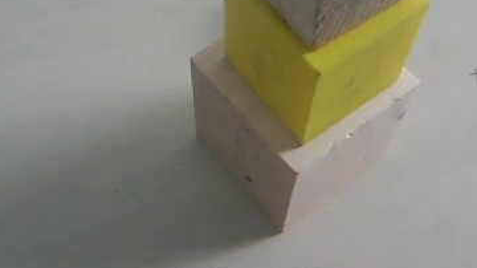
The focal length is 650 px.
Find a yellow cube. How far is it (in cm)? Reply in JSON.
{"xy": [310, 88], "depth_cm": 25.1}
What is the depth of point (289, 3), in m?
0.232
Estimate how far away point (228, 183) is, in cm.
36.5
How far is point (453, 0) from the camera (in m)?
0.447
